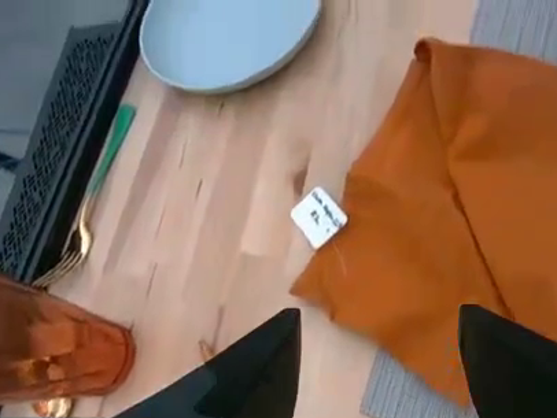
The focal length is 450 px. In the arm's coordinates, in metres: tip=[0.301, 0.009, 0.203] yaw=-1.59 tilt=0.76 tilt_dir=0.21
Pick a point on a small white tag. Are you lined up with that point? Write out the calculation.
Small white tag: at (318, 217)
Going straight down, the gripper lands at: (421, 392)
Error right in the image ≈ -0.074 m
Error up in the image ≈ 0.139 m
Image right, in the arm's axes = (cos(yaw), sin(yaw)) = (cos(-1.59), sin(-1.59)) = (-0.019, -1.000)
Image up, in the arm's axes = (-sin(yaw), cos(yaw)) = (1.000, -0.019)
Move = error right * image right + error up * image up = -0.074 * (-0.019, -1.000) + 0.139 * (1.000, -0.019) = (0.140, 0.071) m
Goal = tip + move = (0.301, 0.009) + (0.140, 0.071) = (0.441, 0.080) m
Distance to move = sqrt(0.140^2 + 0.071^2) = 0.157 m
Lined up (within 0.02 m)? 0.157 >= 0.02, so no
